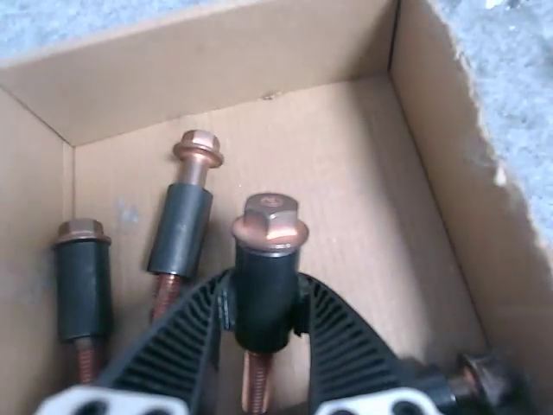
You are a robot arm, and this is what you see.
Question: Of the two, the spot at pixel (x=376, y=91) and the spot at pixel (x=79, y=18), which is closest to the camera?
Answer: The spot at pixel (x=376, y=91)

Question: Estimate the camera's range to the spot at pixel (x=342, y=151). Report lengths in millimeters.
Answer: 149mm

Question: Taking depth into account, what's the distance between the spot at pixel (x=376, y=91) and the spot at pixel (x=220, y=60) in millimeters?
Answer: 62mm

Question: Camera-to-spot at pixel (x=220, y=60) range in millimeters?
Answer: 140mm

Question: What's the as-the-crow-flies distance from the spot at pixel (x=242, y=66) to the spot at pixel (x=79, y=18) in millimeters?
Answer: 104mm

